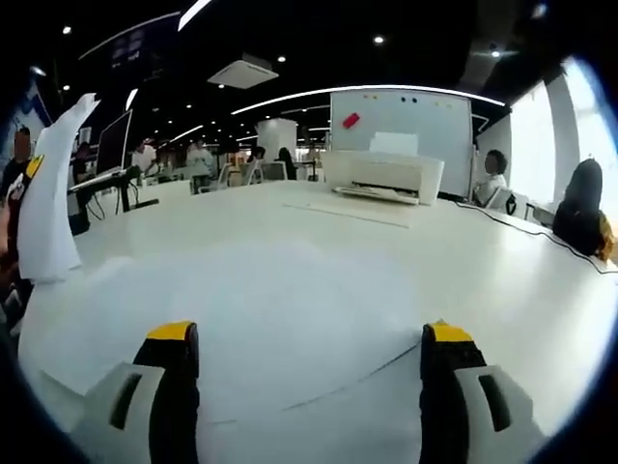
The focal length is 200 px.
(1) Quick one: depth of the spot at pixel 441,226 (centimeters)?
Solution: It's 34.9 centimeters away.
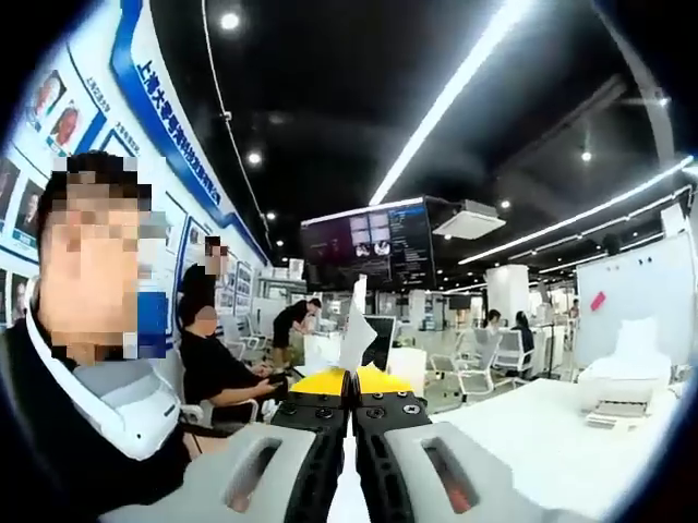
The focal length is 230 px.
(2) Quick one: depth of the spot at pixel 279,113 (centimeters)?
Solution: It's 188.5 centimeters away.
